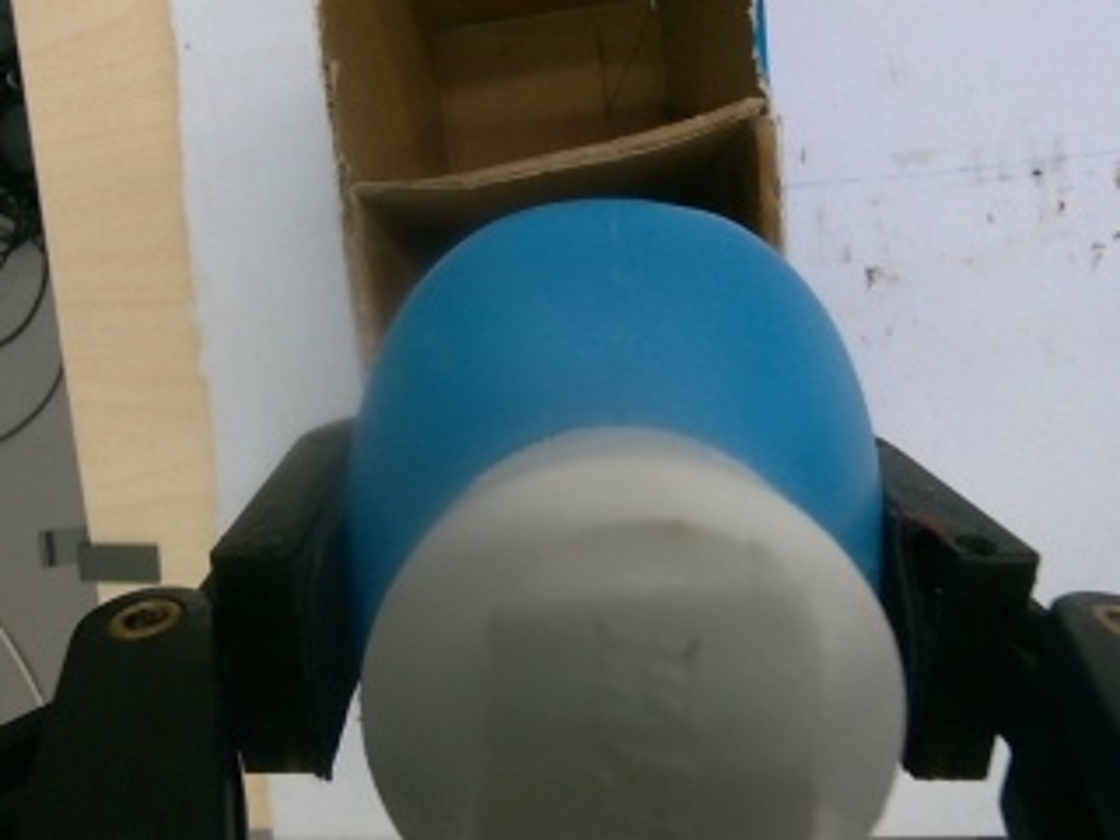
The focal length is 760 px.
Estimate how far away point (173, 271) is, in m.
0.365
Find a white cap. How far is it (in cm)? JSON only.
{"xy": [631, 673], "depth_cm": 5.7}
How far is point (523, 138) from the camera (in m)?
0.323
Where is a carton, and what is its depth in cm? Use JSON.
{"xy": [512, 103], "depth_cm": 32.2}
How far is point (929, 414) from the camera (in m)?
0.325
